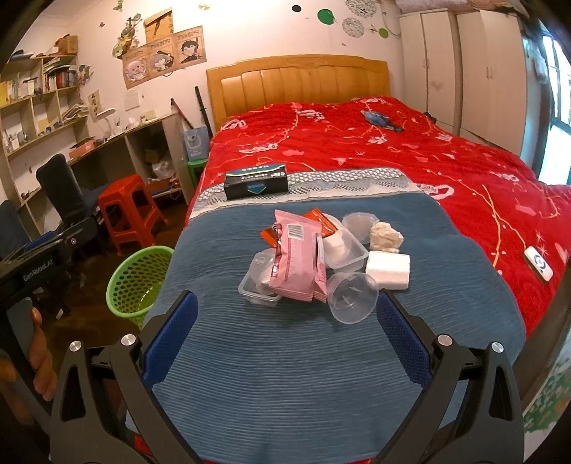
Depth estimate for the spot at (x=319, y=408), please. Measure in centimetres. 16.8 centimetres
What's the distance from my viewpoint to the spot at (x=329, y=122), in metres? 1.400 metres
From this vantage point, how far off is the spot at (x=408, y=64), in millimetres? 1591 millimetres
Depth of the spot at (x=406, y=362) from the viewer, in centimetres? 6.9 centimetres
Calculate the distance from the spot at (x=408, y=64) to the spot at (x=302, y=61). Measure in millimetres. 1204 millimetres
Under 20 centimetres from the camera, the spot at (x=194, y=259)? Nope
